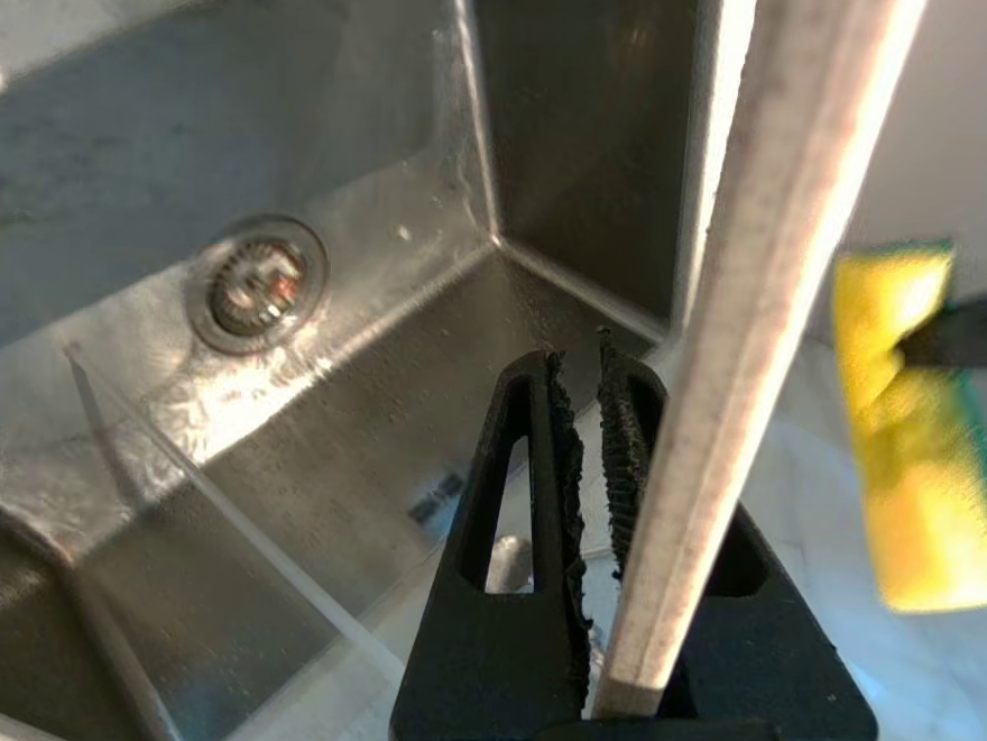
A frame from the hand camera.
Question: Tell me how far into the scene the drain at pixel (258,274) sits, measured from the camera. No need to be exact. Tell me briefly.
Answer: About 21 in from the camera.

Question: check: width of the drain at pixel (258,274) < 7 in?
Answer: yes

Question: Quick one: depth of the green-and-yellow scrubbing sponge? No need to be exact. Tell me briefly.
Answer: Depth: 7 in.

